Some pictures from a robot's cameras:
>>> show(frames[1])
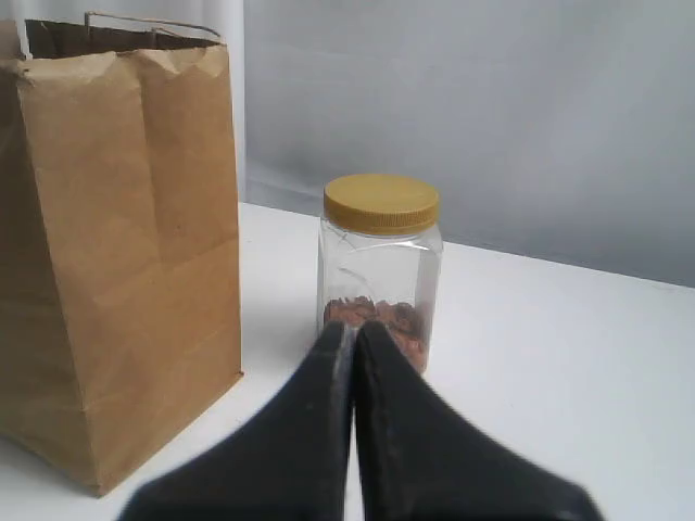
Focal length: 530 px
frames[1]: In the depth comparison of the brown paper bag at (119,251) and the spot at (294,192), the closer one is the brown paper bag at (119,251).
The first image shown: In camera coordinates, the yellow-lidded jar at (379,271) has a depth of 41.2 centimetres.
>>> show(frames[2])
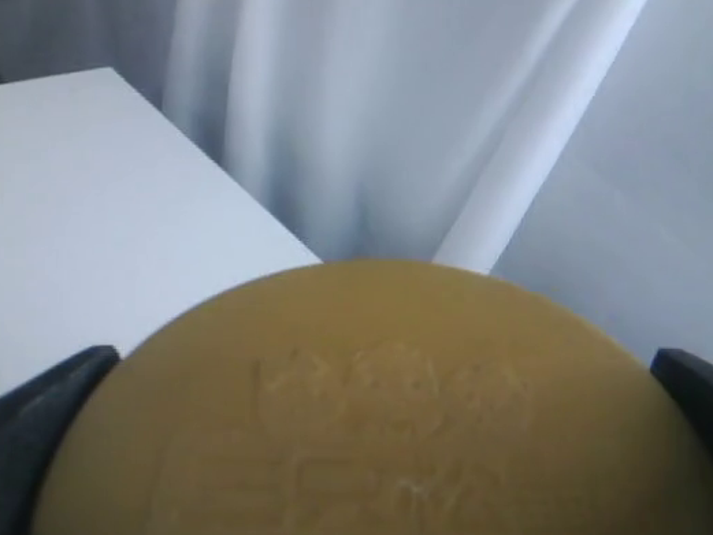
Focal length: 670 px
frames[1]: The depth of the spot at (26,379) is 33.6 centimetres.
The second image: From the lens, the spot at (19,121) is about 86.5 centimetres away.
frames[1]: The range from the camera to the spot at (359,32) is 81.1 centimetres.
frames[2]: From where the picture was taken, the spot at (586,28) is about 54.1 centimetres away.
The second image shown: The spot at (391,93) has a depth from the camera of 70.5 centimetres.
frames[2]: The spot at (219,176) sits 87.1 centimetres from the camera.
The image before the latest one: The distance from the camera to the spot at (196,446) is 38.9 centimetres.
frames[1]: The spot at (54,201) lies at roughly 27.0 centimetres from the camera.
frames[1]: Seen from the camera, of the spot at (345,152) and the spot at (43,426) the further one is the spot at (345,152).
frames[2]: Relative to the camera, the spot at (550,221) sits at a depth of 73.9 centimetres.
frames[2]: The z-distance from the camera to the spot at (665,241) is 65.0 centimetres.
